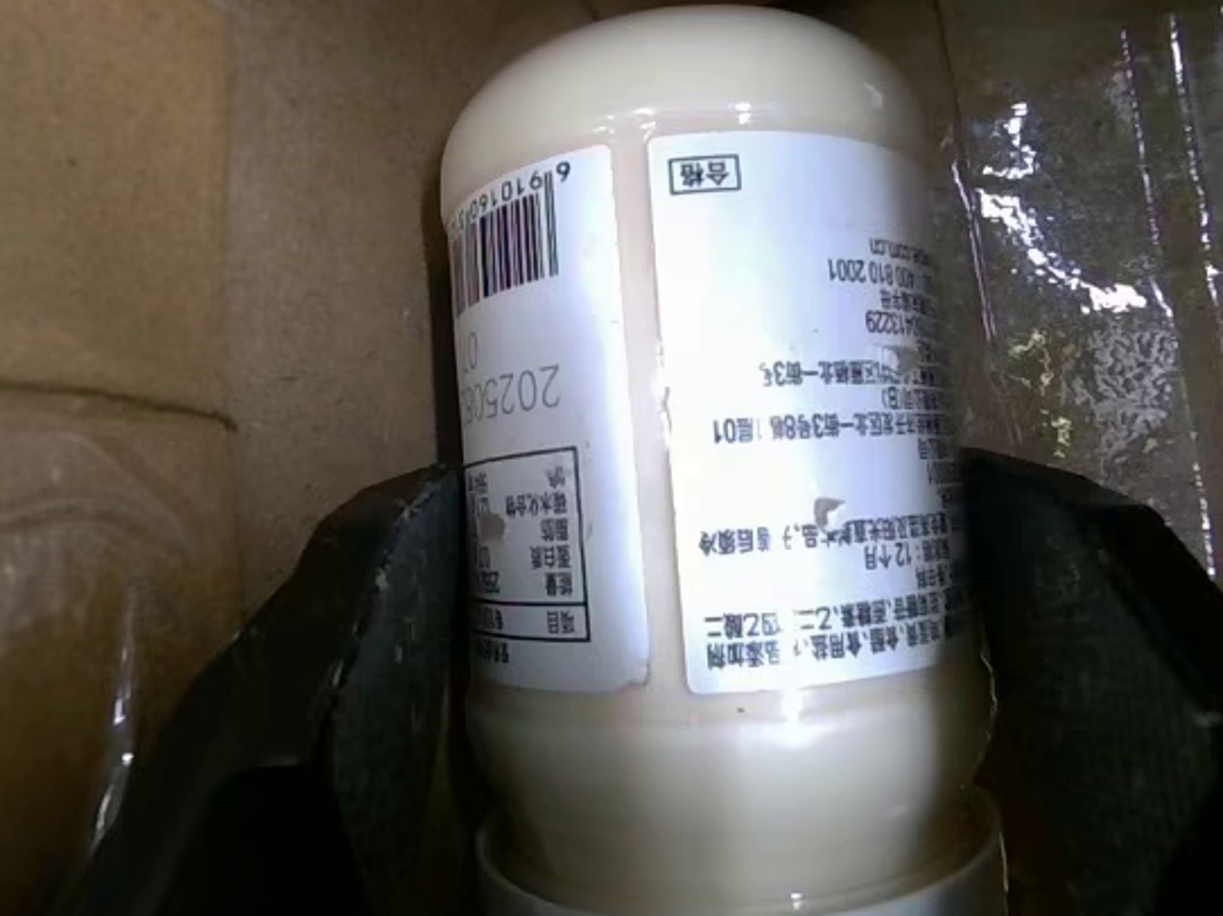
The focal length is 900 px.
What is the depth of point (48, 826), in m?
0.069
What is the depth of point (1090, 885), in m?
0.074
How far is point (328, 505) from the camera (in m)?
0.094
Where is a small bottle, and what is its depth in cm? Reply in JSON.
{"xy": [731, 693], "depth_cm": 7.7}
